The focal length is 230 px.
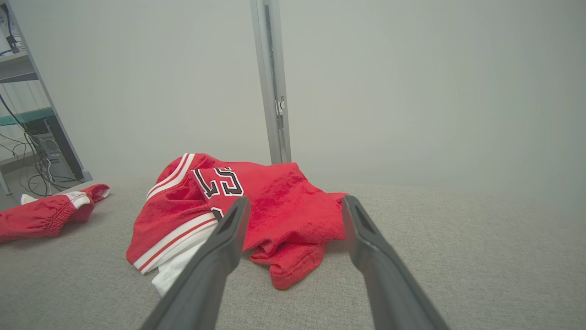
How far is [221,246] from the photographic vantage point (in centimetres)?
7.5

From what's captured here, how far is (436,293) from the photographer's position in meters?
0.211

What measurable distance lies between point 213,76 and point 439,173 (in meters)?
0.749

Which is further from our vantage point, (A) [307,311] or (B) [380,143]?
(B) [380,143]

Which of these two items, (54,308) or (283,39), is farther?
(283,39)

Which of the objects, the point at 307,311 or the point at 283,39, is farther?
the point at 283,39

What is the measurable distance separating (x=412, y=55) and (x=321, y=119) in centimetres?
28.2

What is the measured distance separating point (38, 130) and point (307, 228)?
215.8 cm

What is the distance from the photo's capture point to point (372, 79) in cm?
60.5

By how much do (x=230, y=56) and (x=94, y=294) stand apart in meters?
0.657

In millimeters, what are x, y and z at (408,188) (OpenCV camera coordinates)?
(210, 11, 410)

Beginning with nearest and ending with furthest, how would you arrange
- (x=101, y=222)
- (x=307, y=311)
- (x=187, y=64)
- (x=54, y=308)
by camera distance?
(x=307, y=311)
(x=54, y=308)
(x=101, y=222)
(x=187, y=64)

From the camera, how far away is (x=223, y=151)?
0.816 meters

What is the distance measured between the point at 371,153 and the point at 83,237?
684 millimetres

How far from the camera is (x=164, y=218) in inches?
10.67

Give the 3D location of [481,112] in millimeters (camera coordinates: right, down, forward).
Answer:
(486, -181, 568)

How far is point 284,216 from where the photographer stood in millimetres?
262

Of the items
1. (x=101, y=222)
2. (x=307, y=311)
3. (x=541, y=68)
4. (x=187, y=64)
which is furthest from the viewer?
(x=187, y=64)

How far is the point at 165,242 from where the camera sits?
0.259 meters

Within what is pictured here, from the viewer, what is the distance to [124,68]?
2.528 ft

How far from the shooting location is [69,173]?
1.609 m

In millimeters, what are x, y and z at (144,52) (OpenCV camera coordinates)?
(-487, -426, 727)

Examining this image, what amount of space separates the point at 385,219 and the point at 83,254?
41.4 centimetres
